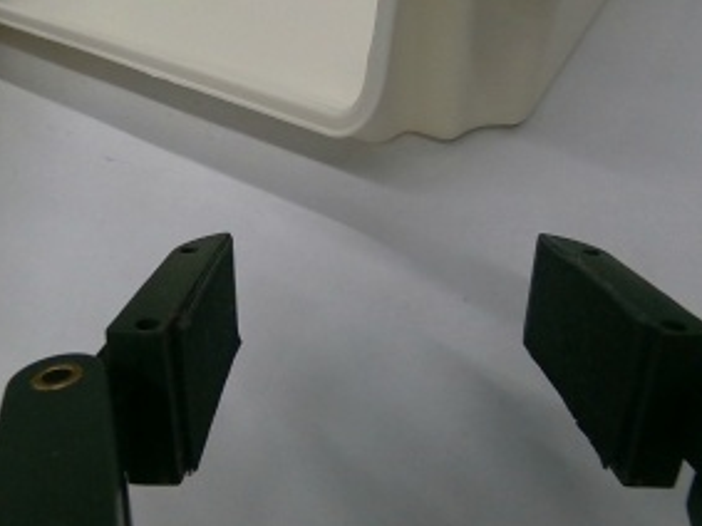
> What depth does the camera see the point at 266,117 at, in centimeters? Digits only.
17.6
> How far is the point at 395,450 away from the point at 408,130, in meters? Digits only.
0.094
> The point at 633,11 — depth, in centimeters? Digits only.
19.2
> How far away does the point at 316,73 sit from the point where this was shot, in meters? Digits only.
0.186
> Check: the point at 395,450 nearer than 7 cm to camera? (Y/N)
N
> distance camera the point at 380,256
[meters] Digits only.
0.139
